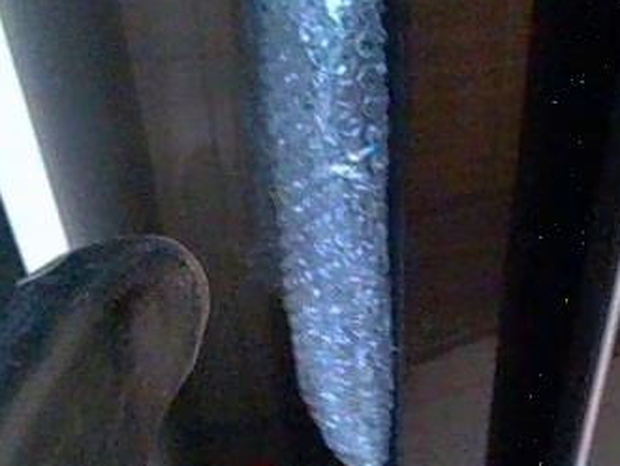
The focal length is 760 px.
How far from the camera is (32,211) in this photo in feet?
0.89

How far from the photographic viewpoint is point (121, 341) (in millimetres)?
82

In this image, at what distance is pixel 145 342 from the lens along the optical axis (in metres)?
0.09

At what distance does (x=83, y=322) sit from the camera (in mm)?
75

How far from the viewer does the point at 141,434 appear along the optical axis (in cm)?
8.9

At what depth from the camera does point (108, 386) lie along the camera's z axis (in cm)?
7.8

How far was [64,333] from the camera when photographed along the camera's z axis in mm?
72

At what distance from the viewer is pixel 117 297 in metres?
0.08

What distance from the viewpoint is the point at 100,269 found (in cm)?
8.2
